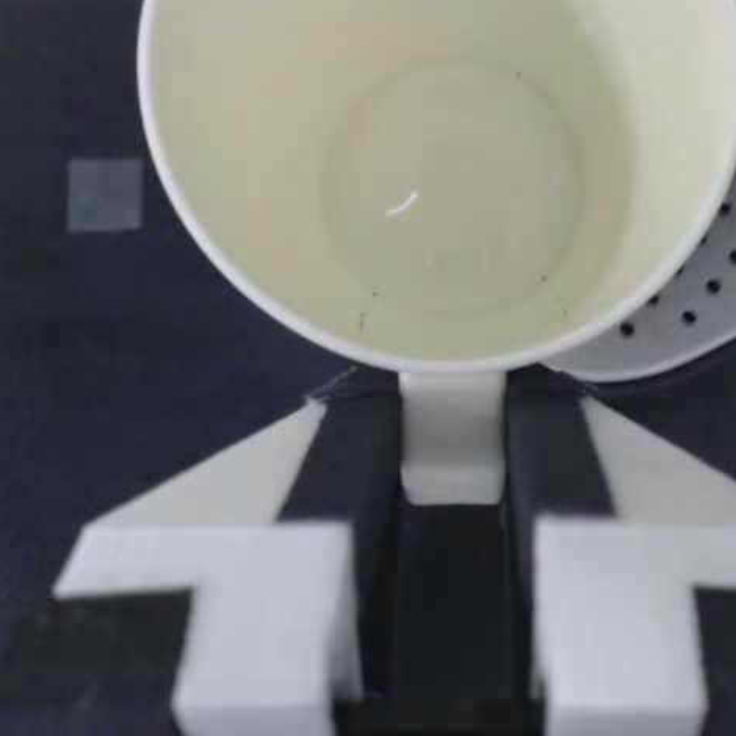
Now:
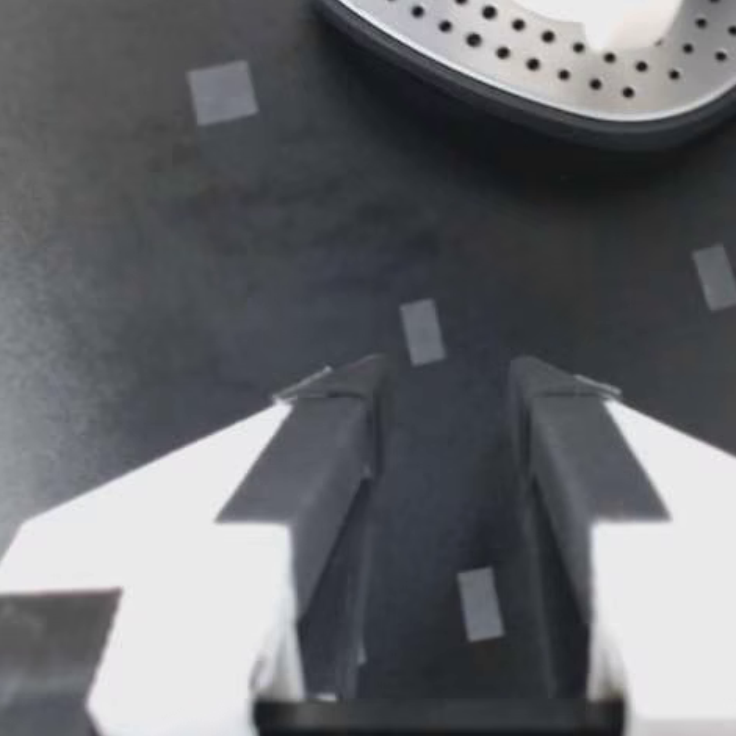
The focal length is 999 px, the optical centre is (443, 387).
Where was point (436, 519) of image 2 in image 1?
out of view
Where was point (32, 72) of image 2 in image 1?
out of view
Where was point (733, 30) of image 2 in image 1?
[713, 282]
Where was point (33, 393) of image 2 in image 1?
out of view
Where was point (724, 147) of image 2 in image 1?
[680, 393]
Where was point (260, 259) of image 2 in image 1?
[103, 416]
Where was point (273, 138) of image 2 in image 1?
[149, 268]
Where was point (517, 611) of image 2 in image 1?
out of view
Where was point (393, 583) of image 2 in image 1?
out of view
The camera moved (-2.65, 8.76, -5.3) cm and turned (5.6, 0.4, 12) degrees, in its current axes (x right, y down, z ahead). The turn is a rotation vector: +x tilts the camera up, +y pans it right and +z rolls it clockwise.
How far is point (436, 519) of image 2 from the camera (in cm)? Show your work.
Match in image 1: out of view, so can't triangulate
Depth ≈ 28.4 cm
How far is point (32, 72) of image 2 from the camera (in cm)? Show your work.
Match in image 1: out of view, so can't triangulate
Depth ≈ 31.3 cm
